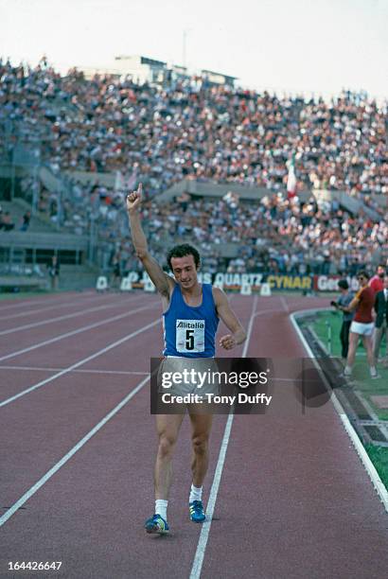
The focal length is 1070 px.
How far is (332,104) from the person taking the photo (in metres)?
59.3

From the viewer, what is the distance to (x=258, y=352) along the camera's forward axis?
2045 centimetres

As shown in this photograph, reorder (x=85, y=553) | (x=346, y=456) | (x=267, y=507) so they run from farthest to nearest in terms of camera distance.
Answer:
1. (x=346, y=456)
2. (x=267, y=507)
3. (x=85, y=553)

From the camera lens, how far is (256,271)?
47156mm

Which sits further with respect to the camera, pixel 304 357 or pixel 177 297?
pixel 304 357

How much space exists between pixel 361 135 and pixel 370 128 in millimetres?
1114

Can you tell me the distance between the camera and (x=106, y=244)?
43906 millimetres

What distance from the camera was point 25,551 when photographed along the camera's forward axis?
6.51 meters

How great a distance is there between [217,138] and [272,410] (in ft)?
138

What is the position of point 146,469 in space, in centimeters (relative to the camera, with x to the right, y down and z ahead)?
(-41, 156, 923)

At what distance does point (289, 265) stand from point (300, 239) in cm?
185

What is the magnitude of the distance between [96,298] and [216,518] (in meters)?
30.1

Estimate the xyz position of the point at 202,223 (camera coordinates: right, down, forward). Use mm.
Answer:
(363, -2969, 48094)

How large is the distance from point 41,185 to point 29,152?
144 cm

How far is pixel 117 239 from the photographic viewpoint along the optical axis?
44219 mm

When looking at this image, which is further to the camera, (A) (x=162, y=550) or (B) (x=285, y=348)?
(B) (x=285, y=348)

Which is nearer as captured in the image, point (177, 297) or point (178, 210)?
point (177, 297)

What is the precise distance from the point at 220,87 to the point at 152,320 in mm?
32393

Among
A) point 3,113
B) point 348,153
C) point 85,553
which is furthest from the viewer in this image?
point 348,153

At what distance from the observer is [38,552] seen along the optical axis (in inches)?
255

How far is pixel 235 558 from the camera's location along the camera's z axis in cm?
654

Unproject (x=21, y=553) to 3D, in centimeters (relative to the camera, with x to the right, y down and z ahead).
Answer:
(-104, 160, 645)

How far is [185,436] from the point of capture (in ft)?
36.0
